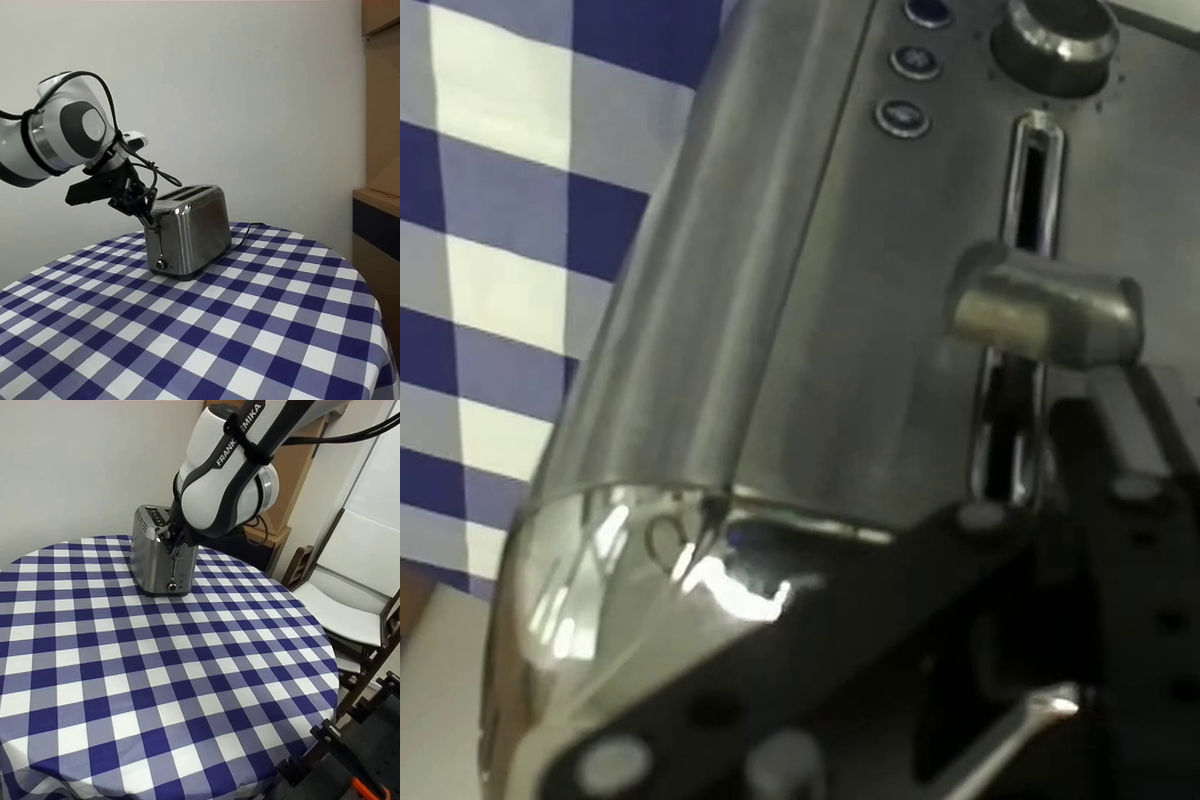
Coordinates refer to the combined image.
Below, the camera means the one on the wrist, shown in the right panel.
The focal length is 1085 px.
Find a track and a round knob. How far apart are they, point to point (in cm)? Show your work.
Track: at (1032, 185), depth ≈ 20.9 cm
Round knob: at (1057, 37), depth ≈ 22.0 cm
Gap across the image ≈ 3.2 cm
Depth gap = 22.0 − 20.9 = 1.1 cm
Straight-line distance = √(gap across the image² + depth gap²) = √(3.2² + 1.1²) = 3.4 cm
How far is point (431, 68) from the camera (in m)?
0.312
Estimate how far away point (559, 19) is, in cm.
29.5
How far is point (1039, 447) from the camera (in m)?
0.172
